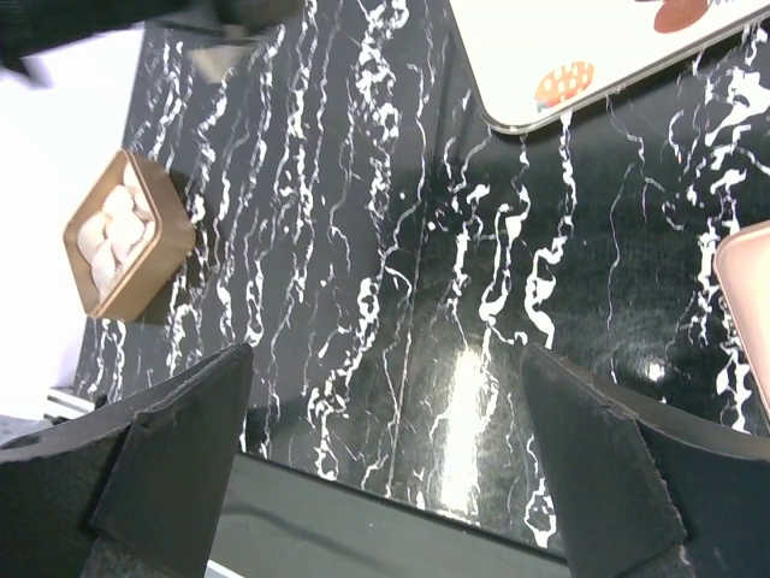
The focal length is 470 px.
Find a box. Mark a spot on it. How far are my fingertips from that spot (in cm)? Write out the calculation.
Where the fingertips would meet: at (384, 355), depth ≈ 14.9 cm
Box: at (137, 283), depth ≈ 62.9 cm
Forward = object depth - fingertip depth = 62.9 - 14.9 = 48.0 cm
Right of the fingertips ≈ -33.7 cm
Down from the fingertips ≈ -3.4 cm
Total distance = √(forward² + right² + down²) = √(48.0² + (-33.7)² + (-3.4)²) = 58.7 cm
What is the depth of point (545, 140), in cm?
40.9
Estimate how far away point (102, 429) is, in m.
0.08
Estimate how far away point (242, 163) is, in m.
0.61
